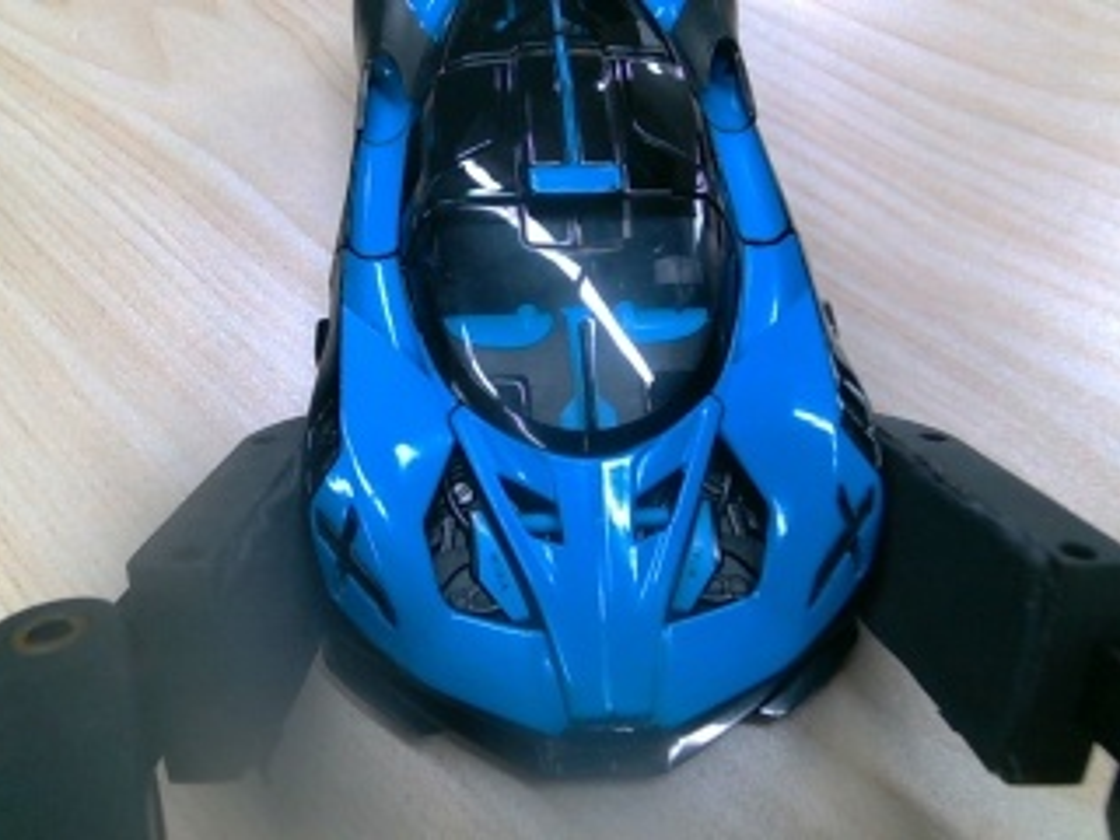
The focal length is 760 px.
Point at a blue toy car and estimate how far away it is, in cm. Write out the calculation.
Location: (589, 446)
Opposite edges: (316, 386), (855, 386)
Span in the image = 855 − 316 = 539 px
Physical span ≈ 5.7 cm
Depth = focal length × physical span ÷ span in the image = 760 × 5.7 ÷ 539 = 8.0 cm
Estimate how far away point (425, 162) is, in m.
0.091
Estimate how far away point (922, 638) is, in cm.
7.5
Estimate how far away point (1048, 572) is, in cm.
6.0
